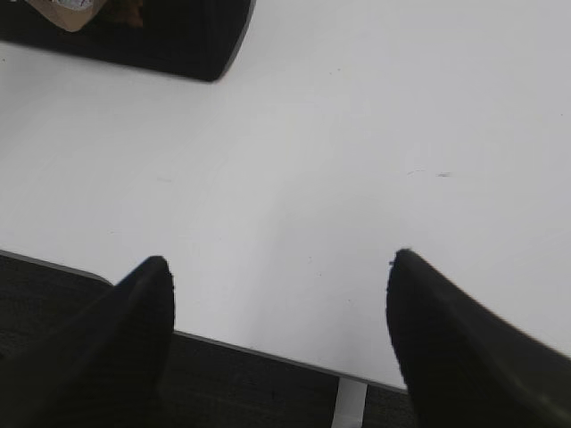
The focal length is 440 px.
Right now, the bag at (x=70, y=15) is 0.358 m from the gripper tips.
